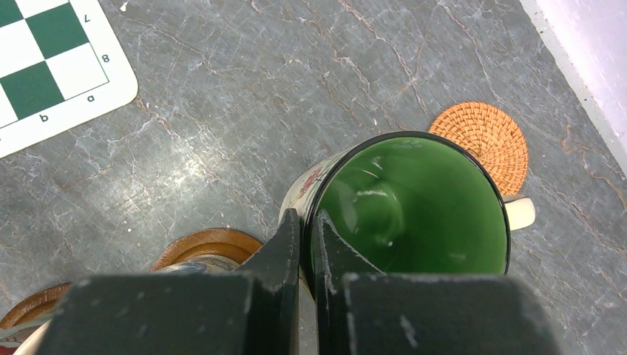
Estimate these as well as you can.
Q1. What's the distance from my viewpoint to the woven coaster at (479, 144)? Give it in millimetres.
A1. Approx. 284 mm.

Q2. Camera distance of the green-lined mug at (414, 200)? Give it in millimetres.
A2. Approx. 182 mm.

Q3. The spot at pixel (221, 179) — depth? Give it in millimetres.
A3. Approx. 264 mm.

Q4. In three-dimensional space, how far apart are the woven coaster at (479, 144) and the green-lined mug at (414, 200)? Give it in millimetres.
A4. Approx. 143 mm.

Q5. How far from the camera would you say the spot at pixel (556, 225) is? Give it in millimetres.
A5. Approx. 293 mm.

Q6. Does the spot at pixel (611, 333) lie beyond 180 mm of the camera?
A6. Yes.

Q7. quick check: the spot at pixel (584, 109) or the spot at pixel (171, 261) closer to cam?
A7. The spot at pixel (171, 261).

